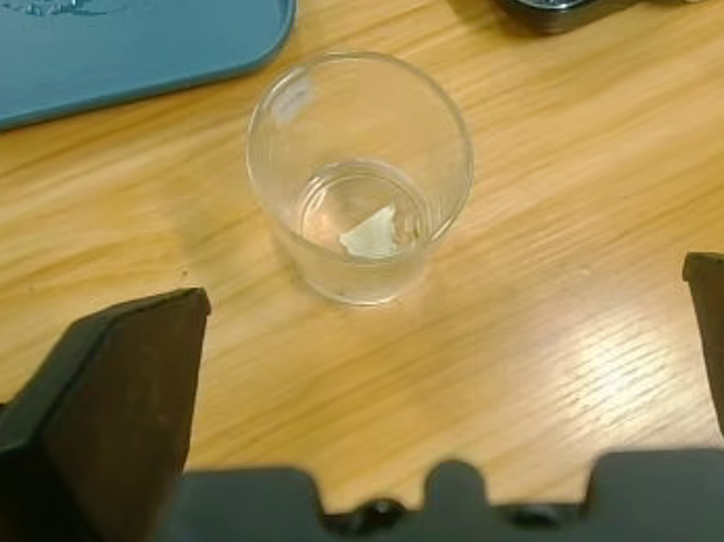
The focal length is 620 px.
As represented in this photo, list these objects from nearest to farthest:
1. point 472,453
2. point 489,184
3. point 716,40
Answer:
point 472,453 → point 489,184 → point 716,40

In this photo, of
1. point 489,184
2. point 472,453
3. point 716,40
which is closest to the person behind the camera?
point 472,453

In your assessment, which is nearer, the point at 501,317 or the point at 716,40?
the point at 501,317

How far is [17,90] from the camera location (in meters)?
0.295

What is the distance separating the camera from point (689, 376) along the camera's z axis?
26.7 centimetres

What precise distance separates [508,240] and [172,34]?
0.177m

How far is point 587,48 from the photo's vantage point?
0.308 m

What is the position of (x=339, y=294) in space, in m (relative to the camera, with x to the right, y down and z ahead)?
(-0.010, 0.011, 0.271)

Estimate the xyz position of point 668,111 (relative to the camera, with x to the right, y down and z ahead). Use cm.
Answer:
(15.1, -7.9, 30.0)

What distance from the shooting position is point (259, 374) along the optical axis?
266 mm

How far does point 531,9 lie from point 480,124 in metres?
0.054

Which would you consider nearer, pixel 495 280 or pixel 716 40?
pixel 495 280

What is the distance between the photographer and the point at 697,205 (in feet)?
0.945

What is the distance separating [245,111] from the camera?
0.971 feet

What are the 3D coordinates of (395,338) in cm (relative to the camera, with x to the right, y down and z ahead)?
(1.5, 3.0, 27.1)

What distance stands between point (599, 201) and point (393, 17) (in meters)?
0.132

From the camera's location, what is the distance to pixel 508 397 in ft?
0.868

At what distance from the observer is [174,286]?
27.5 cm

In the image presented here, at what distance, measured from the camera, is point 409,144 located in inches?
11.36

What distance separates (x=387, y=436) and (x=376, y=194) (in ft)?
0.356

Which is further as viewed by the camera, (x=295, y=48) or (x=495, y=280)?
(x=295, y=48)

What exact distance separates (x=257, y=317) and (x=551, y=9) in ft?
0.626

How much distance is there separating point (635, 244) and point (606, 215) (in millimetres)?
20
